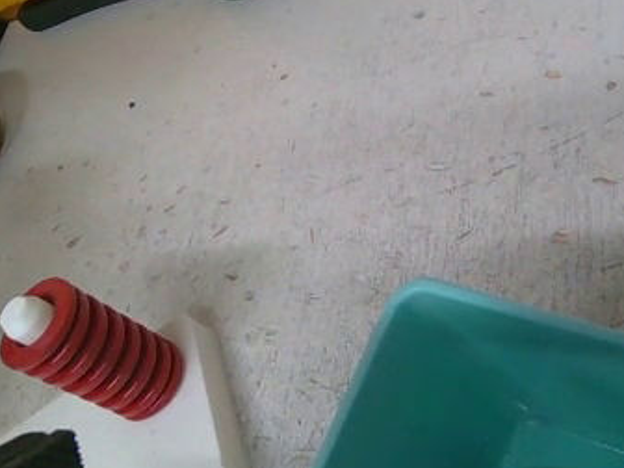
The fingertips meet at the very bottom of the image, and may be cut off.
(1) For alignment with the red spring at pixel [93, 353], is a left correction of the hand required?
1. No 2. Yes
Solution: 2
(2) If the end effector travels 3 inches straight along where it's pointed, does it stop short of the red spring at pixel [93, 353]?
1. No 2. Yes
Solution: 2
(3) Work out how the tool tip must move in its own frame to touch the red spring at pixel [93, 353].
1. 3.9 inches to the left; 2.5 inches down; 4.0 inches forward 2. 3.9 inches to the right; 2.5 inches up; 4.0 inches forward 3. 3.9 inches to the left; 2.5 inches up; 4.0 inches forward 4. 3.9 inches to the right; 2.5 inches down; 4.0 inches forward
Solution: 1
